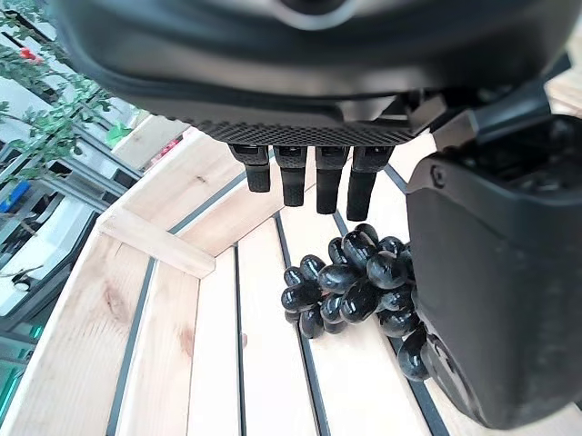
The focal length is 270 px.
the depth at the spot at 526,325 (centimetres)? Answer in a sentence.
From the viewpoint of this photo, the spot at 526,325 is 5.4 centimetres away.
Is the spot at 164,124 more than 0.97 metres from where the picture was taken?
Nope
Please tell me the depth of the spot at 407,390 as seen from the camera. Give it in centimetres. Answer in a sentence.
The spot at 407,390 appears at a camera distance of 16.9 centimetres.
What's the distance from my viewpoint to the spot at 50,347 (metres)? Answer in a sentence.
The camera sees the spot at 50,347 at a depth of 0.203 metres.
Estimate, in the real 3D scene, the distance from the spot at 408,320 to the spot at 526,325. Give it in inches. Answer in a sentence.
From the spot at 408,320 to the spot at 526,325 it is 4.4 inches.
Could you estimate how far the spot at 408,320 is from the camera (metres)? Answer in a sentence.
The distance from the camera to the spot at 408,320 is 0.159 metres.
